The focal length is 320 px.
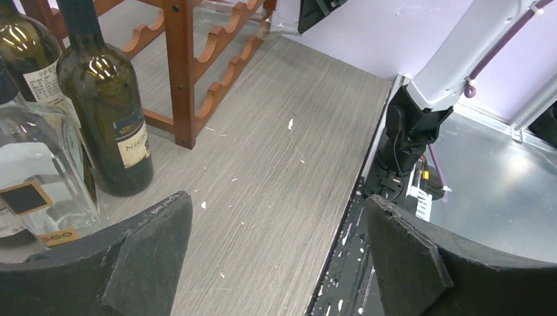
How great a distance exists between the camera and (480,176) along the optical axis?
1.997 feet

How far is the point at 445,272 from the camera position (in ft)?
0.238

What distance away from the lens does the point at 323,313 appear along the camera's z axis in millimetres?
398

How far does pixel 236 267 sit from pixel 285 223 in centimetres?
9.7

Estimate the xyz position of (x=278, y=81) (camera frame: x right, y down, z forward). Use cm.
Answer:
(-0.1, -16.3, 68.4)

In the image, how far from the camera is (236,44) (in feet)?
2.437

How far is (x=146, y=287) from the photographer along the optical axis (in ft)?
0.333

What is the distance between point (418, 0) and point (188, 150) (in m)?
0.565

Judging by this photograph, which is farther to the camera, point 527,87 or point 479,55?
point 527,87

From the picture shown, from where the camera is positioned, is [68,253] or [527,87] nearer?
[68,253]

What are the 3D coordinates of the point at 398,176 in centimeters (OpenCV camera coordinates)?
(21.1, 3.3, 55.4)

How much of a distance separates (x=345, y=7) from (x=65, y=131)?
65.2cm

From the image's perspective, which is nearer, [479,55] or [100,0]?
[479,55]

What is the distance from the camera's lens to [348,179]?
54.6 cm

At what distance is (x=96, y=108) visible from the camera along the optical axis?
0.327m

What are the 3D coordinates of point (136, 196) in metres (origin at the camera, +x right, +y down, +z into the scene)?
(-0.202, 0.054, 0.455)

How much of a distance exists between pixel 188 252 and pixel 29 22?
310 mm

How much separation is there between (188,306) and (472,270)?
0.379m

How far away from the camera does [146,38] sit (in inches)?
26.21

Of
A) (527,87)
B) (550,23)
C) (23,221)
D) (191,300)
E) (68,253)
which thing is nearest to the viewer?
(68,253)

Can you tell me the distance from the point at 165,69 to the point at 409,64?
55.9 cm

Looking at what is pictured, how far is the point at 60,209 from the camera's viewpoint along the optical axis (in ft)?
1.005

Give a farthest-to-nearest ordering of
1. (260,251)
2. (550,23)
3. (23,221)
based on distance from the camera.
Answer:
1. (550,23)
2. (260,251)
3. (23,221)
